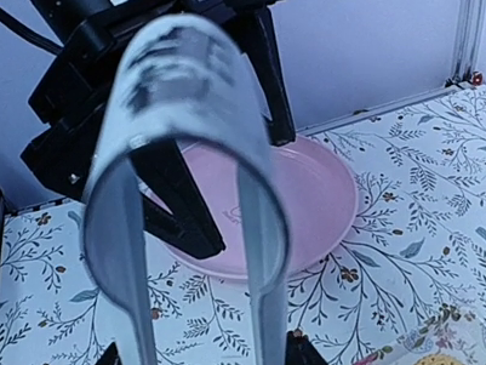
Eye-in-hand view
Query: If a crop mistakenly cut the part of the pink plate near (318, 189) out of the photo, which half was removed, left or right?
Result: right
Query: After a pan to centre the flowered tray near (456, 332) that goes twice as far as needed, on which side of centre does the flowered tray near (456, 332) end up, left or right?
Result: left
